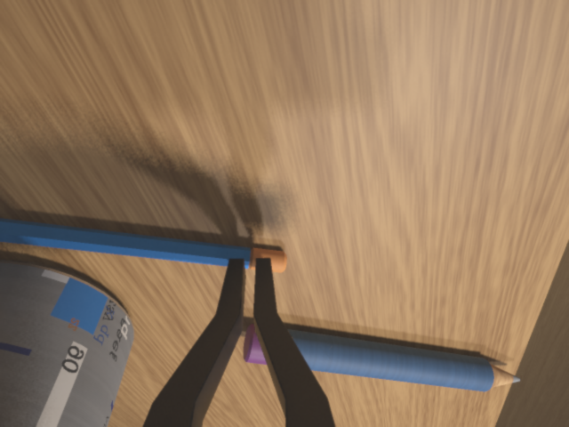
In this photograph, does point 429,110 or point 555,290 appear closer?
point 429,110

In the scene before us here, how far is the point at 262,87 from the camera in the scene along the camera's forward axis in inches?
3.70

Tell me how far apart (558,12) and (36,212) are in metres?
0.152

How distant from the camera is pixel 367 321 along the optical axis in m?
0.164

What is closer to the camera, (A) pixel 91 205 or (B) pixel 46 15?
(B) pixel 46 15

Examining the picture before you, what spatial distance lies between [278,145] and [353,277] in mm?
65

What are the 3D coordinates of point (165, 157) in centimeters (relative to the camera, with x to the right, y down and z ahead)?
(-3.4, -1.6, 10.6)

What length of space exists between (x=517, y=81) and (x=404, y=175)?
37 mm

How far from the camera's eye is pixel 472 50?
9.0cm

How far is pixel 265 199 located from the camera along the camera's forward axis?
0.117m

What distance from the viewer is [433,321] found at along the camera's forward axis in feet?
0.542

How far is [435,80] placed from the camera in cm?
9.4

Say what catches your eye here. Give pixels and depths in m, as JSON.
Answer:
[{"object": "marker", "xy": [387, 361], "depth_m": 0.163}, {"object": "pencil", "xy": [133, 245], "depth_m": 0.120}]

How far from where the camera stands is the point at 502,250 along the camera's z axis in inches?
5.36

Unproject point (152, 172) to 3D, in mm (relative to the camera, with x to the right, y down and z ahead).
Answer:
(-39, -12, 109)

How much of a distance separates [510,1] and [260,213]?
84mm

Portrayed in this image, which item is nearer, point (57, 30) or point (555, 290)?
point (57, 30)

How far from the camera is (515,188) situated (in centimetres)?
11.7
